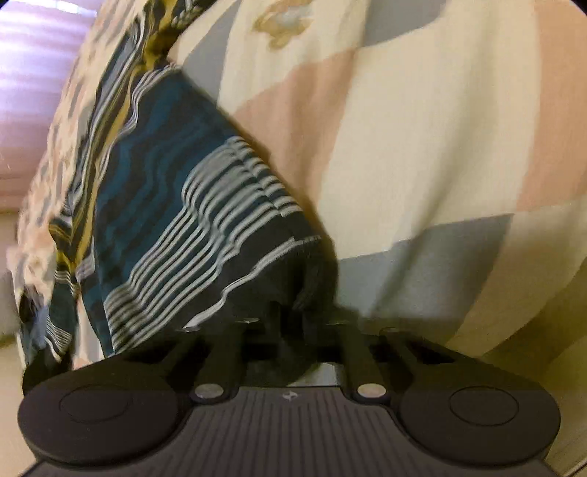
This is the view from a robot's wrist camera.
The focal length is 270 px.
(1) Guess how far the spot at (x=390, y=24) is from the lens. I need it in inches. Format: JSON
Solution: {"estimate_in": 4.7}
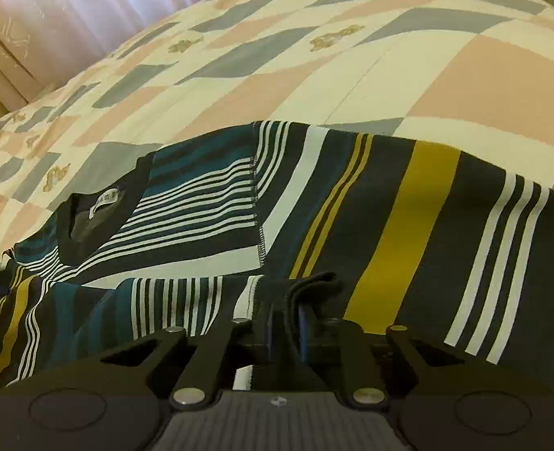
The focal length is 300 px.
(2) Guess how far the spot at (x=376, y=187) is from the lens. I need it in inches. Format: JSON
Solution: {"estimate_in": 7.4}
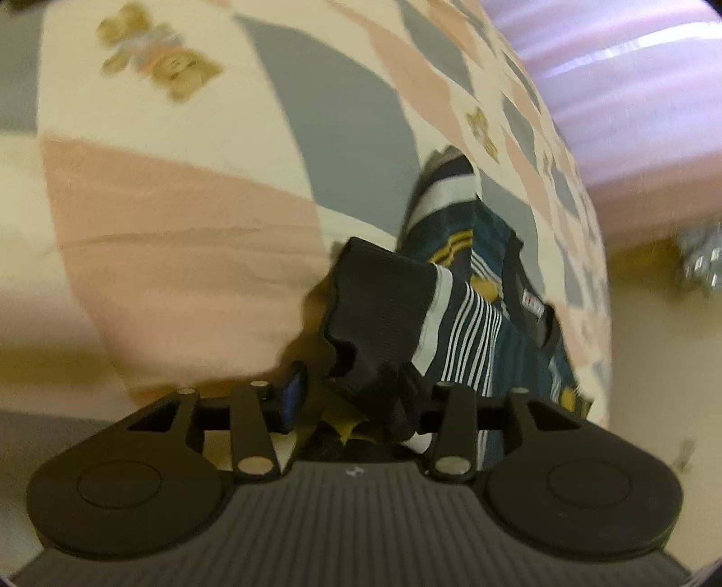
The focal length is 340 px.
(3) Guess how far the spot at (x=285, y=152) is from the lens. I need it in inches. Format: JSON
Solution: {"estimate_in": 6.1}
